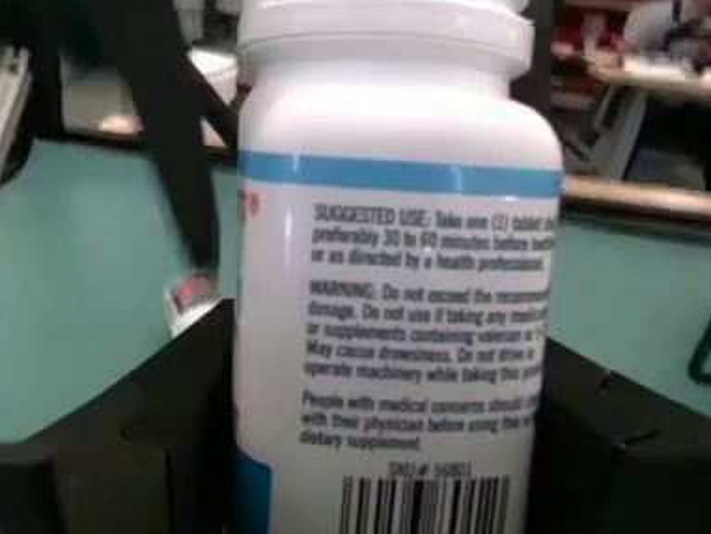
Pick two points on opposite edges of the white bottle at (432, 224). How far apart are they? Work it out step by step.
True size ≈ 3.5 cm
Edge pixels: (245, 221), (553, 227)
Size in pixels = √((553 - 245)² + (227 - 221)²) = 308 px
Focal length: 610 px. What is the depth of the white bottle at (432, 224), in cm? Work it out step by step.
Depth = focal length × true size / size in pixels = 610 × 3.5 / 308 = 6.9 cm
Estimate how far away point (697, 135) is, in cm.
234.0
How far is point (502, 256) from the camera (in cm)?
6.6
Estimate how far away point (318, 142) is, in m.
0.07
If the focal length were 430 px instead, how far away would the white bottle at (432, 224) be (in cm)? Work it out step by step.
Depth = focal length × true size / size in pixels = 430 × 3.5 / 308 = 4.9 cm
